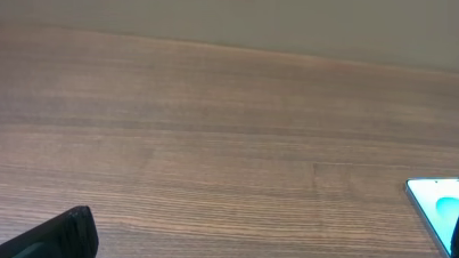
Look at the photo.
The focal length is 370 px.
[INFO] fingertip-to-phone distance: 0.313 metres.
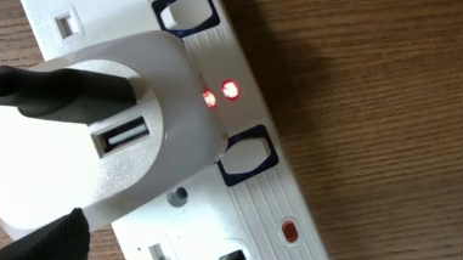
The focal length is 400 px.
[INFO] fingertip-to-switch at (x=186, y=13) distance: 0.083 metres.
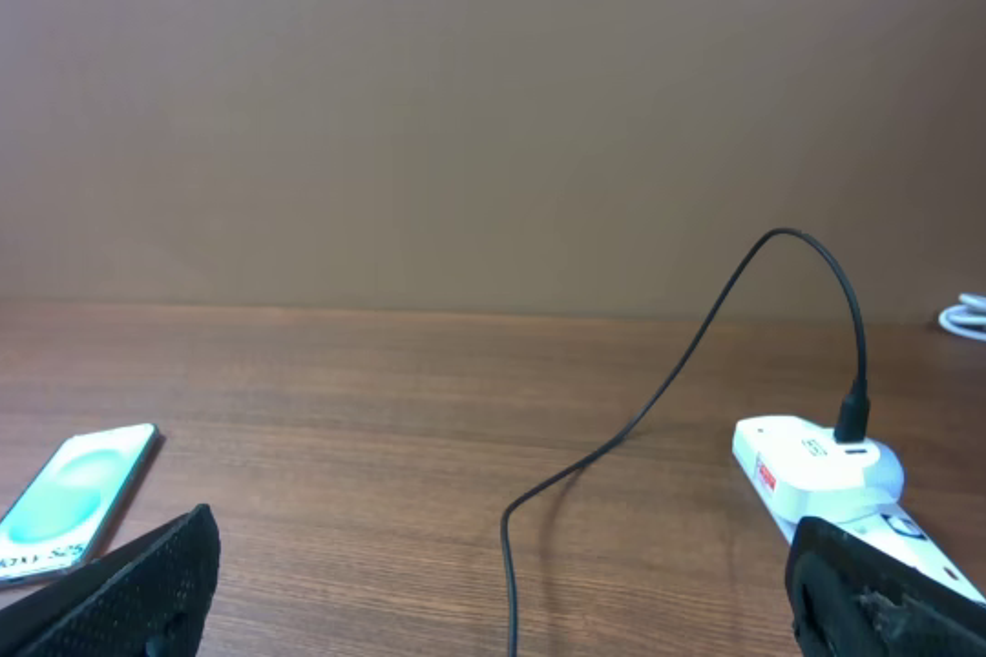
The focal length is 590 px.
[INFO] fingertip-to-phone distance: 0.389 metres.
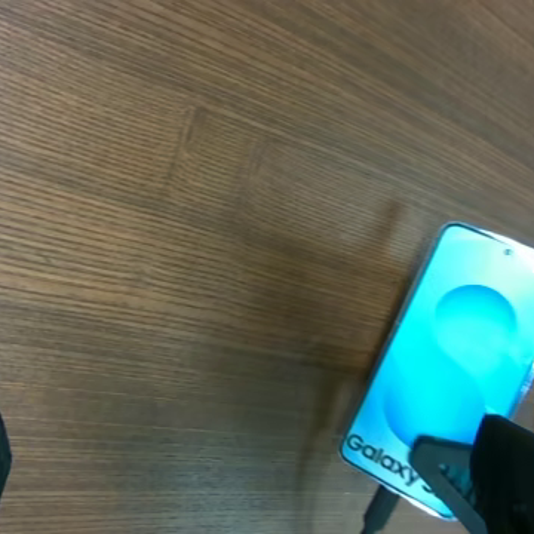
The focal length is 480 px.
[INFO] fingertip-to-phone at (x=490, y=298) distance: 0.183 metres.
